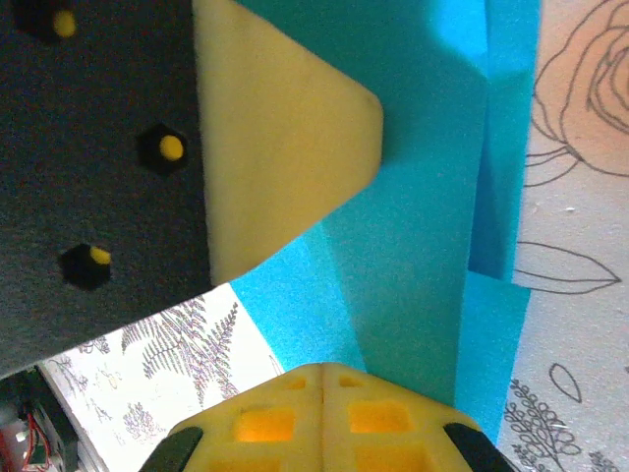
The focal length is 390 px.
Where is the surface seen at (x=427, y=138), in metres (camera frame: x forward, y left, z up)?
(0.070, -0.020, 0.018)

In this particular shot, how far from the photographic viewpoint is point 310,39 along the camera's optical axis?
80 millimetres

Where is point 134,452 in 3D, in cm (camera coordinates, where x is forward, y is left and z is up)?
(22.3, 10.8, -12.7)

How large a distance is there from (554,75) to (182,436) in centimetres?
8.0

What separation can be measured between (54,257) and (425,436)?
58mm

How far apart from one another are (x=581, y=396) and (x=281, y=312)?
6.9 centimetres

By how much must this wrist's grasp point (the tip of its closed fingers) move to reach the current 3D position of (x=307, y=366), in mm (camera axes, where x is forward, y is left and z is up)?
(-6, 4, 6)

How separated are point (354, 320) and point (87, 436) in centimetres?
29.3

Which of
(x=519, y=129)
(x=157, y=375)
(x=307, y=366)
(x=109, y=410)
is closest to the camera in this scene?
(x=519, y=129)

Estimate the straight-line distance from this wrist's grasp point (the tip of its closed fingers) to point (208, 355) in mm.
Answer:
63

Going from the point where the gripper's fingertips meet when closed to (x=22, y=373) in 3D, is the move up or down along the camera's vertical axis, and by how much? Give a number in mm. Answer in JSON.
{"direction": "down", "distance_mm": 86}

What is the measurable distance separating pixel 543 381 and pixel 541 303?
0.015 m

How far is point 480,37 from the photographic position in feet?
0.198

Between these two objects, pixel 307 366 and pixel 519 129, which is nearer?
pixel 519 129

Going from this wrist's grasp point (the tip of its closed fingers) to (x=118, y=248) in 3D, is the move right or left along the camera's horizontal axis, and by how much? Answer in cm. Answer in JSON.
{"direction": "left", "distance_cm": 2.6}

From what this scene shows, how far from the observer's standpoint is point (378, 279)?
0.084m

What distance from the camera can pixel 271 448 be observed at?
0.058 m

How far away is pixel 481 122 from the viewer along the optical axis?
6.4 centimetres

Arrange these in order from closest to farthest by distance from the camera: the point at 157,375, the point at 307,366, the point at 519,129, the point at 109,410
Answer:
the point at 519,129 < the point at 307,366 < the point at 157,375 < the point at 109,410

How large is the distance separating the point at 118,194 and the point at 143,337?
0.149 m

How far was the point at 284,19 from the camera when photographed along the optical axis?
0.082 meters

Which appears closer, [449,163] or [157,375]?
[449,163]

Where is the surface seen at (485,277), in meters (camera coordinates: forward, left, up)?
(0.070, -0.031, -0.008)

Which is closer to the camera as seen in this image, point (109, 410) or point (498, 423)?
point (498, 423)

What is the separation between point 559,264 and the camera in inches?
2.43

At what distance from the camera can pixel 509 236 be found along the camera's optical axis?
0.214ft

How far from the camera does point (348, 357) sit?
0.311 ft
